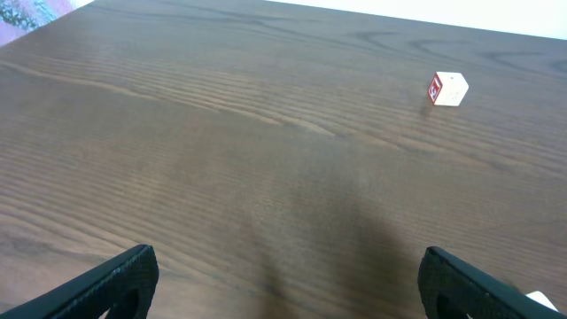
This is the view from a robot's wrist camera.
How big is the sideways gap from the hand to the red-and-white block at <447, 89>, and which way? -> Right by 19.1 cm
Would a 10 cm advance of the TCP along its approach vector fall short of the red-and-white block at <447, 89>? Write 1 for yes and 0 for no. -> 1
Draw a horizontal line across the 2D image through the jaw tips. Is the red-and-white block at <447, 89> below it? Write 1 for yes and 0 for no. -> 0
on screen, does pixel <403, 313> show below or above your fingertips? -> Below
